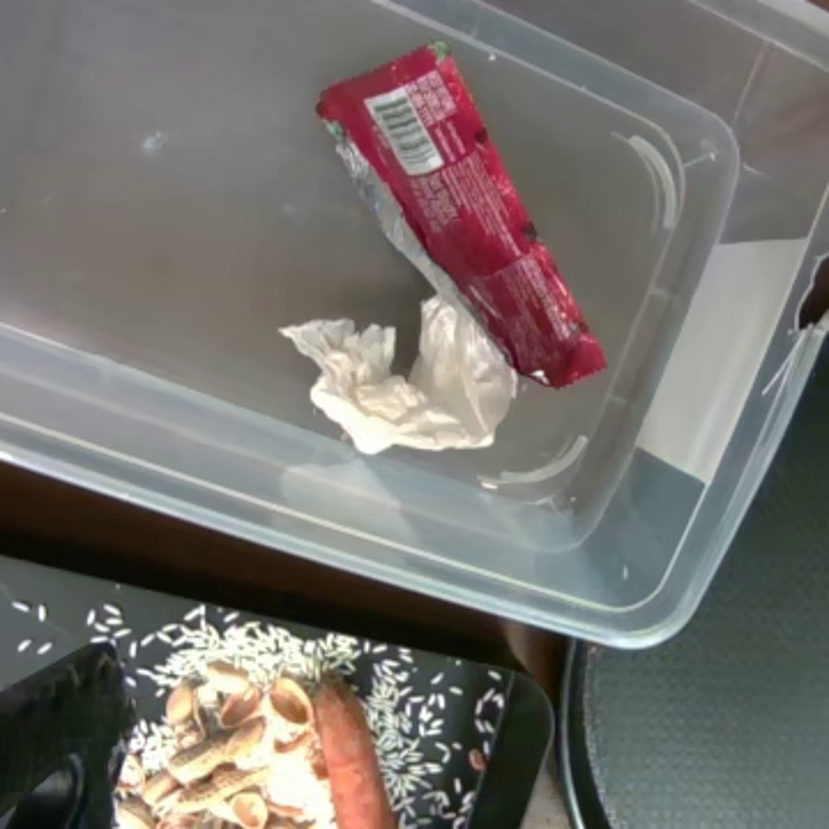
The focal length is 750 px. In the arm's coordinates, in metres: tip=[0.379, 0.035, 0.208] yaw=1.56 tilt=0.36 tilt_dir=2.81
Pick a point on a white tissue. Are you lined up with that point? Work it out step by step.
White tissue: at (434, 413)
Spot straight below the gripper: (437, 450)
Error right in the picture ≈ -0.002 m
Error up in the picture ≈ 0.013 m
Picture right, in the arm's axes = (cos(yaw), sin(yaw)) = (cos(1.56), sin(1.56)) = (0.011, 1.000)
Picture up, in the arm's axes = (-sin(yaw), cos(yaw)) = (-1.000, 0.011)
Move = error right × picture right + error up × picture up = -0.002 × (0.011, 1.000) + 0.013 × (-1.000, 0.011) = (-0.013, -0.002) m
Target = tip + move = (0.379, 0.035) + (-0.013, -0.002) = (0.366, 0.033) m
Distance to move = √((-0.013)² + (-0.002)²) = 0.013 m
Lined up (within 0.02 m)? 0.013 < 0.02, so yes
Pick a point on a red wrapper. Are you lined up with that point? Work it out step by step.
Red wrapper: at (401, 111)
Spot straight below the gripper: (437, 450)
Error right in the picture ≈ -0.013 m
Error up in the picture ≈ 0.122 m
Picture right, in the arm's axes = (cos(yaw), sin(yaw)) = (cos(1.56), sin(1.56)) = (0.011, 1.000)
Picture up, in the arm's axes = (-sin(yaw), cos(yaw)) = (-1.000, 0.011)
Move = error right × picture right + error up × picture up = -0.013 × (0.011, 1.000) + 0.122 × (-1.000, 0.011) = (-0.122, -0.012) m
Target = tip + move = (0.379, 0.035) + (-0.122, -0.012) = (0.257, 0.023) m
Distance to move = √((-0.122)² + (-0.012)²) = 0.123 m
Lined up (within 0.02 m)? 0.123 ≥ 0.02, so no
